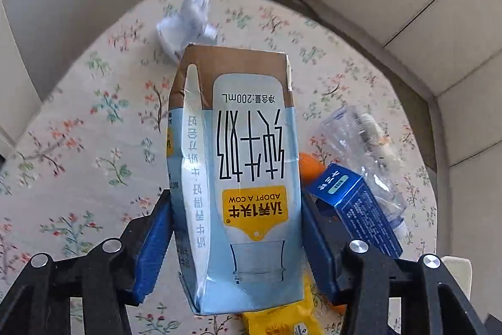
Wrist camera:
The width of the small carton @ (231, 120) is five centimetres.
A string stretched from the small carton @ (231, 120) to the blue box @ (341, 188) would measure eighteen centimetres.
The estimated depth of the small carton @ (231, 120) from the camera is ten centimetres.
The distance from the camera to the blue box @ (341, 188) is twenty-four centimetres.
